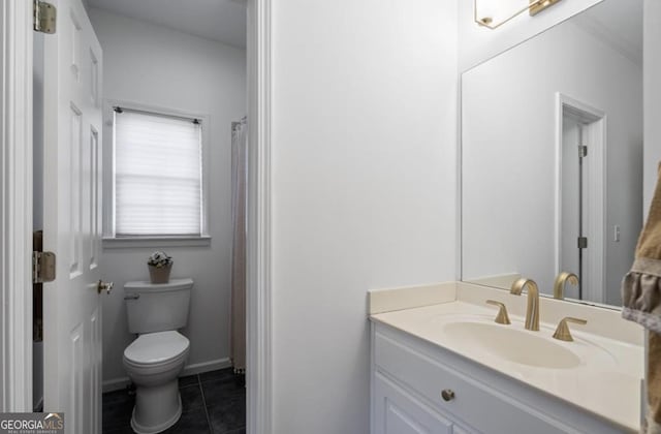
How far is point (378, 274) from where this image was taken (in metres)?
1.30

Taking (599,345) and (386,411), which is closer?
(599,345)

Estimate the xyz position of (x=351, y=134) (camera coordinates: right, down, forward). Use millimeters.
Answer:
(89, -346, 1251)

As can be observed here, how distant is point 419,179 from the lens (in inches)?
56.6

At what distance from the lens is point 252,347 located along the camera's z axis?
108cm

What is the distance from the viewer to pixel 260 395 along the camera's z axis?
1.05 metres

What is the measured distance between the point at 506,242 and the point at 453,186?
369 mm

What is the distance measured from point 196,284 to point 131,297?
0.44m

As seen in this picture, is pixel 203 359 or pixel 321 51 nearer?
pixel 321 51

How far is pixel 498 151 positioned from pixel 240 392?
2223 millimetres

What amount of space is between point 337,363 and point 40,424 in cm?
92

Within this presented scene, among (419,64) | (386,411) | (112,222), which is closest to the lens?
(386,411)

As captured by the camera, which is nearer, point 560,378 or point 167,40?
point 560,378

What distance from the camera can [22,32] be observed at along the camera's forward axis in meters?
0.78

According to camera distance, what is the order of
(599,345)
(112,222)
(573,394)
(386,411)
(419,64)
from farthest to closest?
(112,222), (419,64), (386,411), (599,345), (573,394)

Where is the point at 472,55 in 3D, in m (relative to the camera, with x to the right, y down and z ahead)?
(0.71, -0.81, 1.49)

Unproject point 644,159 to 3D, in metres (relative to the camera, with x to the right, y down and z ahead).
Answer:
(0.77, -0.14, 0.73)

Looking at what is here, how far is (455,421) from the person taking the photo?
0.90 metres

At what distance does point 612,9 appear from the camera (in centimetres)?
103

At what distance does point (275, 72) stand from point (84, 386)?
139 centimetres

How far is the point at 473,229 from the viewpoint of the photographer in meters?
1.51

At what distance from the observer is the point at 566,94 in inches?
47.0

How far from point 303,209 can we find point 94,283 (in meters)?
0.99
